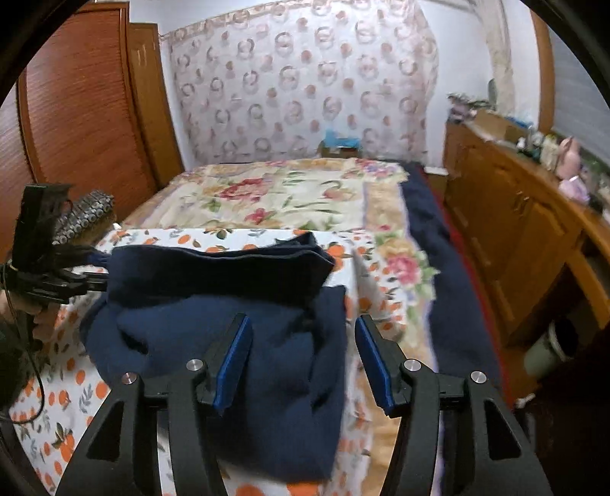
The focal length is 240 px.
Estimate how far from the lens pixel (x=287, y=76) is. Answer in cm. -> About 143.9 cm from the camera.
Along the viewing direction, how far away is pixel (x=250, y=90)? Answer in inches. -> 60.7 in or so.
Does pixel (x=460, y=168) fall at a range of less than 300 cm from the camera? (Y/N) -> Y.
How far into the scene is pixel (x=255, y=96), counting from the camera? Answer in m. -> It's about 1.570 m away.
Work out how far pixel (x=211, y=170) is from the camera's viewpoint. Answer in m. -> Approximately 1.307 m.
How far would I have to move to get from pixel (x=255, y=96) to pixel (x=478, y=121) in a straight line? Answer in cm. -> They're about 167.6 cm apart.
